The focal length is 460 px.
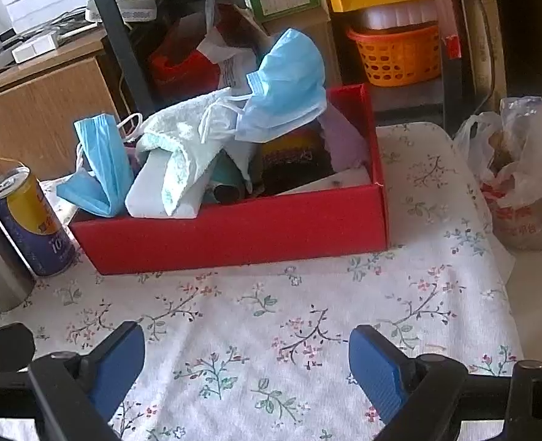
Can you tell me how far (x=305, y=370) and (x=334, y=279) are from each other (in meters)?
0.086

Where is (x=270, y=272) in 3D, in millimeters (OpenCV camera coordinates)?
(-1, 44, 390)

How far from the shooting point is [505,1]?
88.2 centimetres

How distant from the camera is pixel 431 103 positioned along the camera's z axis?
794mm

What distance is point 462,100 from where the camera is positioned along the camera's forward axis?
0.759 meters

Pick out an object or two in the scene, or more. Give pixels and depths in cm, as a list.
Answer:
- pale green towel (181,143): 33.0 cm
- blue-yellow can (34,223): 41.1 cm
- floral-cloth table (273,321): 35.0 cm
- red box (242,235): 37.8 cm
- folded blue face mask (101,162): 38.3 cm

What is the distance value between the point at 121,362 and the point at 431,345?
251mm

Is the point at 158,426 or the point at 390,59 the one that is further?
the point at 390,59

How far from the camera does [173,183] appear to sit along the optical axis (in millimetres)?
338

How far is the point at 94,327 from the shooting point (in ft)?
1.264

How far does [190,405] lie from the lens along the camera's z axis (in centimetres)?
30.7

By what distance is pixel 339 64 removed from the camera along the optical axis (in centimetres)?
89.9

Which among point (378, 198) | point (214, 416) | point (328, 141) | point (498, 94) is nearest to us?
point (214, 416)

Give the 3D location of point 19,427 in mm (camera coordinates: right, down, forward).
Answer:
(-202, 169, 304)

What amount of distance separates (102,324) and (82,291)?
0.057m

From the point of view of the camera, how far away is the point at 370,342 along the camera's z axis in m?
0.113

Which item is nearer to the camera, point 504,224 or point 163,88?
point 504,224

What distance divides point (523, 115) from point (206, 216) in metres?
0.517
